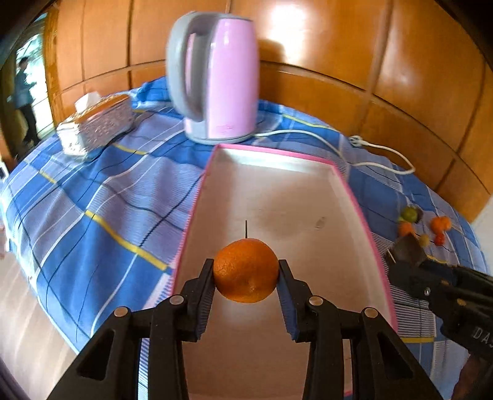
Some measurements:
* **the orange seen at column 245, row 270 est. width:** 3.7 cm
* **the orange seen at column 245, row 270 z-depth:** 9.8 cm
